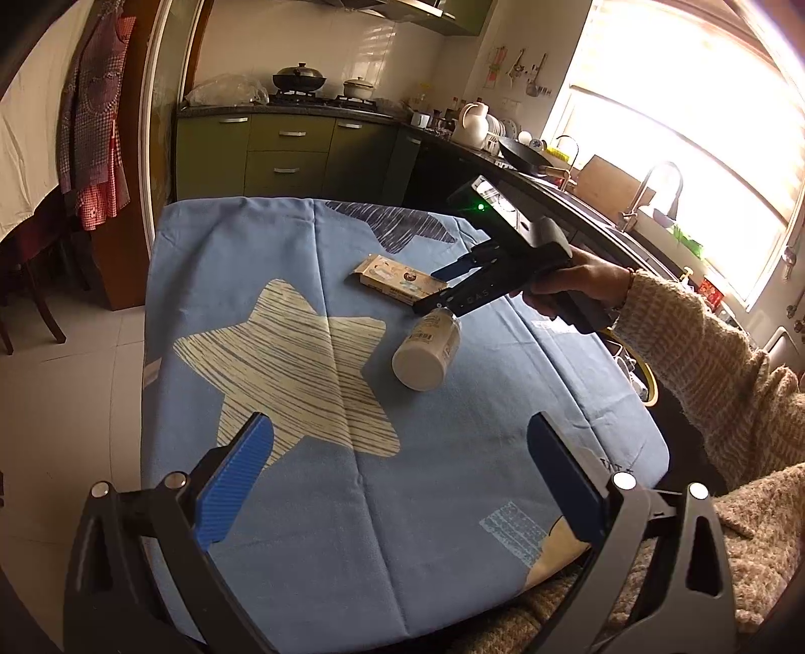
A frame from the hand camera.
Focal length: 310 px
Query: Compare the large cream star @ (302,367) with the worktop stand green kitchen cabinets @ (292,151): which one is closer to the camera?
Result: large cream star
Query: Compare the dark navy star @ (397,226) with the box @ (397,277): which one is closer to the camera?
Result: box
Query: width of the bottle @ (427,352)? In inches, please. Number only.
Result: 1.6
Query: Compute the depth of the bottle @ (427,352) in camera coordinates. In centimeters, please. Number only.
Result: 24.3
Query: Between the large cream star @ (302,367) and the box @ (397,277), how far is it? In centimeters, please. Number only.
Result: 17.2
